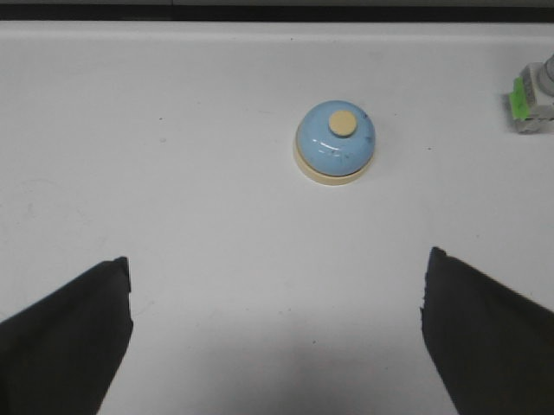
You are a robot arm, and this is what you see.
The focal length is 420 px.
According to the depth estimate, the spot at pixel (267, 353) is 0.284 metres from the camera.
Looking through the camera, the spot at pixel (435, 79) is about 0.367 metres away.
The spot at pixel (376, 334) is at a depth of 0.291 metres.
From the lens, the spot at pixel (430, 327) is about 0.098 metres away.
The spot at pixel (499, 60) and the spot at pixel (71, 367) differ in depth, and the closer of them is the spot at pixel (71, 367).
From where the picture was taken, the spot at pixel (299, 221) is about 0.318 metres away.
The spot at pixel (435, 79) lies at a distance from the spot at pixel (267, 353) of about 0.262 metres.
